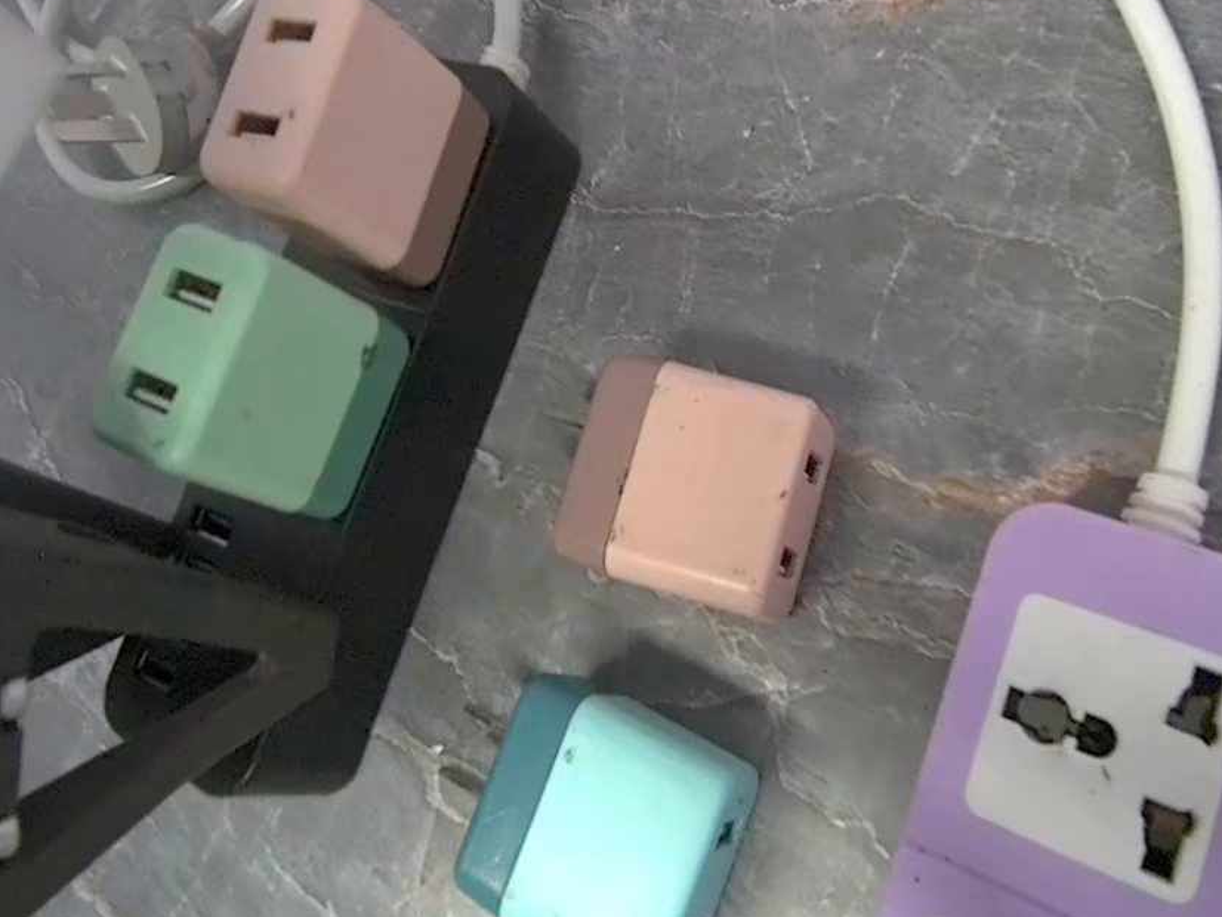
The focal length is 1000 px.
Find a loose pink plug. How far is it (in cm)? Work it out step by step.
Location: (701, 488)
Opposite edges: (666, 593), (726, 376)
Apparent size = sqrt((726 - 666)^2 + (593 - 376)^2) = 225 px
Physical size ≈ 4.0 cm
Distance from the camera = focal length * physical size / apparent size = 1000 * 4.0 / 225 = 17.8 cm
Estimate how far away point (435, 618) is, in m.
0.233
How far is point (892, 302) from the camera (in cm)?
21.3
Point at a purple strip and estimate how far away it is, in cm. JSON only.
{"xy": [1034, 888], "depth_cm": 15.0}
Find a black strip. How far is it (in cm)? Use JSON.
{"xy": [472, 434], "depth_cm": 22.5}
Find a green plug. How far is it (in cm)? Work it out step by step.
Location: (250, 374)
Opposite edges: (206, 490), (299, 266)
Apparent size = sqrt((299 - 206)^2 + (490 - 266)^2) = 243 px
Physical size ≈ 4.1 cm
Distance from the camera = focal length * physical size / apparent size = 1000 * 4.1 / 243 = 16.9 cm
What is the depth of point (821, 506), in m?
0.208
